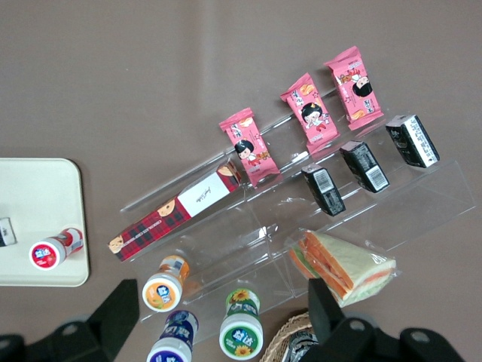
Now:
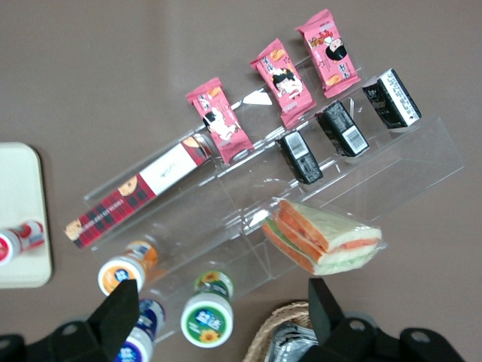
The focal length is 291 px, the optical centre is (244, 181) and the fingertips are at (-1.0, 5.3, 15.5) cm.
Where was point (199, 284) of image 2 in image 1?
[231, 301]
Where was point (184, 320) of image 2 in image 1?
[222, 337]
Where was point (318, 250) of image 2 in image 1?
[343, 286]
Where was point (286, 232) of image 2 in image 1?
[313, 264]
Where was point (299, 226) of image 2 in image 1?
[325, 260]
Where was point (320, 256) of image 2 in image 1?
[345, 293]
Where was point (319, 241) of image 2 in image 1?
[343, 278]
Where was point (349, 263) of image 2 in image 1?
[367, 293]
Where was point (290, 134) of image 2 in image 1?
[318, 171]
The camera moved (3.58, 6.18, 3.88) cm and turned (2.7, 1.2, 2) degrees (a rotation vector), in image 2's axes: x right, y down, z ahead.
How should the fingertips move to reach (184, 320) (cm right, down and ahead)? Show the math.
In image 1: (222, 337)
Lens distortion: small
Corrected for the turn = (222, 337) rotated by (-2.7, -1.2, -2) degrees = (221, 356)
Disparity in x = 221 - 184 = 37 px
Pixels from centre = 221 - 244 = -23 px
Depth = (focal length · move right - pixels from centre · move ahead) / disparity = (291 · 3.58 - (-23) · 3.88) / 37 = (1041.78 - (-89.24)) / 37 = 1131.02 / 37 = 30.6 cm
Right of the camera = (x - centre x) · depth / focal length = (184 - 244) · 30.6 / 291 = -6.3 cm
Down from the camera = (y - centre y) · depth / focal length = (320 - 181) · 30.6 / 291 = 14.6 cm
Offset = (right, down, depth) - fingertips = (-6.3, 14.6, 30.6) - (-1.0, 5.3, 15.5) = (-5.3, 9.3, 15.1) cm
Between the fingers? no
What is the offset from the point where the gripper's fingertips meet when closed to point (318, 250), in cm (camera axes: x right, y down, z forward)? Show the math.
In image 1: (343, 286)
Lens distortion: small
Corrected for the turn = (343, 286) rotated by (-2.7, -1.2, -2) degrees = (342, 297)
Disparity in y = 297 - 250 = 47 px
Pixels from centre = 297 - 181 = 116 px
Depth = (focal length · move down - pixels from centre · move ahead) / disparity = (291 · 6.18 - 116 · 3.88) / 47 = (1798.38 - 450.08) / 47 = 1348.3 / 47 = 28.7 cm
Right of the camera = (x - centre x) · depth / focal length = (318 - 244) · 28.7 / 291 = 7.3 cm
Down from the camera = (y - centre y) · depth / focal length = (250 - 181) · 28.7 / 291 = 6.8 cm
Offset = (right, down, depth) - fingertips = (7.3, 6.8, 28.7) - (-1.0, 5.3, 15.5) = (8.3, 1.5, 13.2) cm
Between the fingers? no
